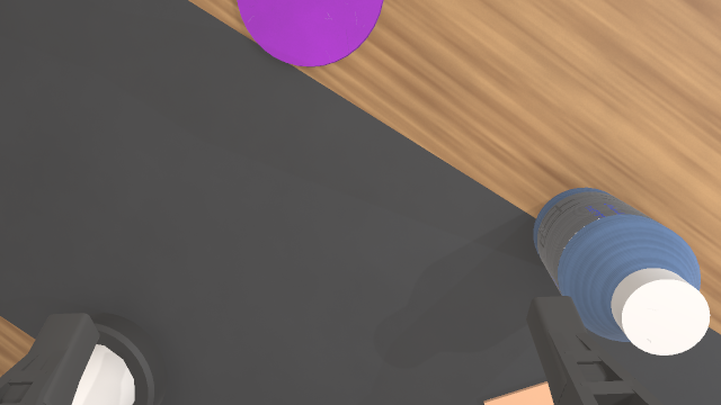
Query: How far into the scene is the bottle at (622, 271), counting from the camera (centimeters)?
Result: 20.7
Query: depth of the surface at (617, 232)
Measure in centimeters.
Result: 22.0
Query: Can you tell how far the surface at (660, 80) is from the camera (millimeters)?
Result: 289
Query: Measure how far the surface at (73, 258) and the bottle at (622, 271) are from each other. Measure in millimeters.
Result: 355
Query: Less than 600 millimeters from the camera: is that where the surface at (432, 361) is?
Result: yes
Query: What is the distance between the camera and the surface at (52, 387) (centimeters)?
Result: 9.3
